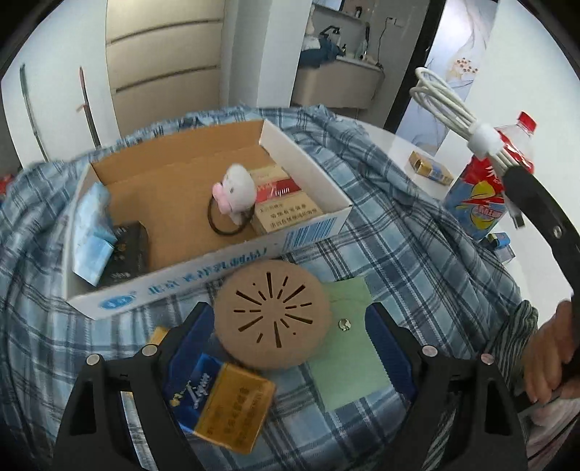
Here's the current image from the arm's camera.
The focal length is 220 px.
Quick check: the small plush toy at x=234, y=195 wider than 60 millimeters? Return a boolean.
False

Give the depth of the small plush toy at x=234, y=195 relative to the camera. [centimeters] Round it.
Roughly 17 centimeters

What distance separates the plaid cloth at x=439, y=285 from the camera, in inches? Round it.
Roughly 8 inches

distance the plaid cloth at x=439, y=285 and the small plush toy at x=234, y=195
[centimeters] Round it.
Roughly 22 centimeters

